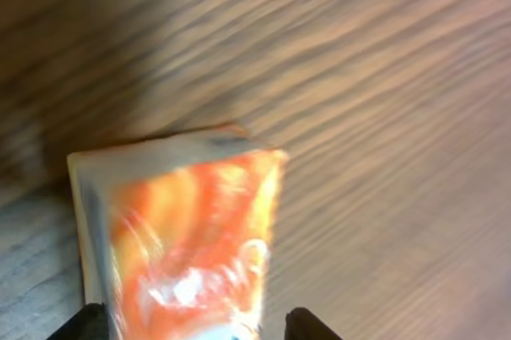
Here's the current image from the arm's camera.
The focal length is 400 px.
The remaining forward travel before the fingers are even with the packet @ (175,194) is 1.3 cm.
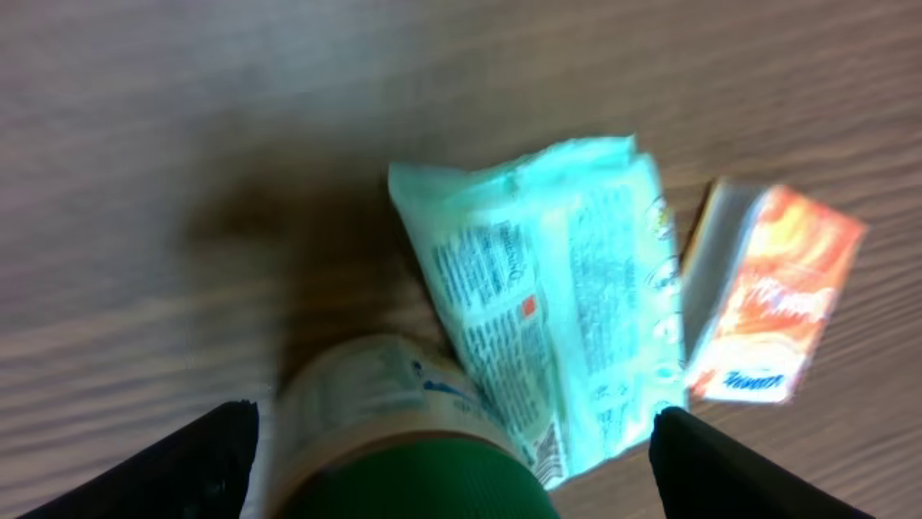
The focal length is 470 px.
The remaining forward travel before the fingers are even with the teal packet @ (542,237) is 4.8 cm.
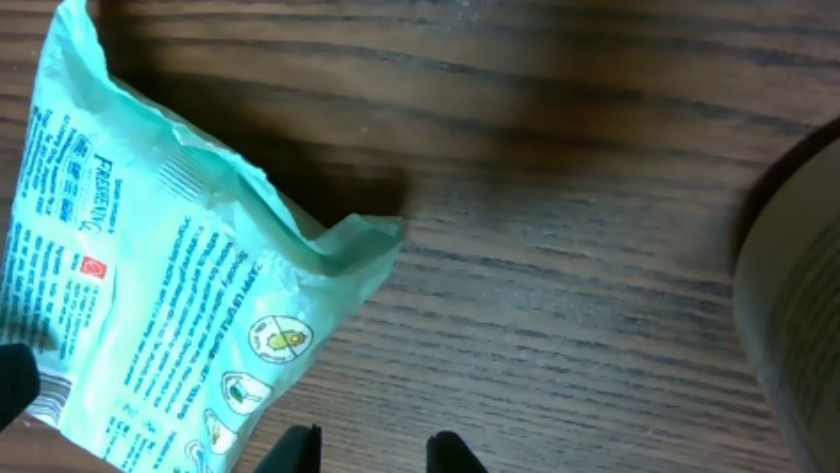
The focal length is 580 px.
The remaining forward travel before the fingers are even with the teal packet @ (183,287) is 2.9 cm.
